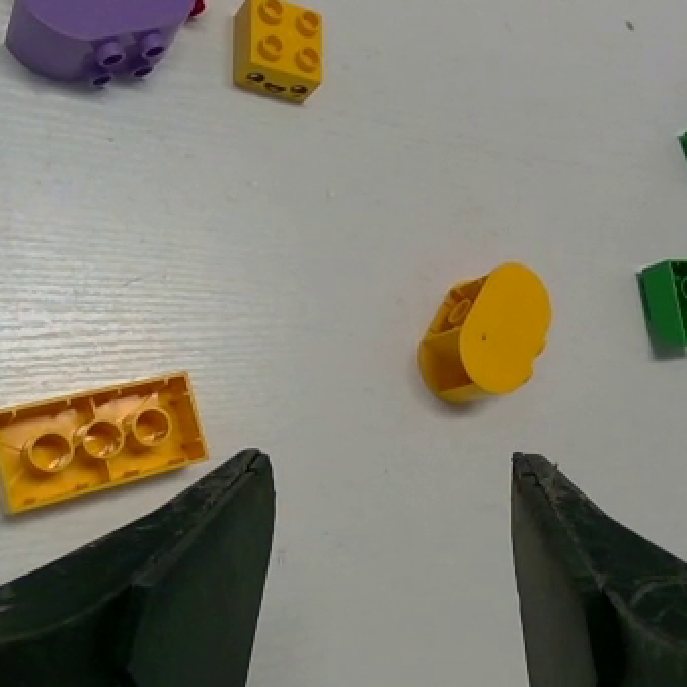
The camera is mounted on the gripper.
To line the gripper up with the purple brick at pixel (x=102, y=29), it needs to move 103 mm left.
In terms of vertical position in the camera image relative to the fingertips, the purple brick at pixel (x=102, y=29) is further up.
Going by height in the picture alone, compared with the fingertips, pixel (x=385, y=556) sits lower.
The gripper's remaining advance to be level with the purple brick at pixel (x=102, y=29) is 178 mm.
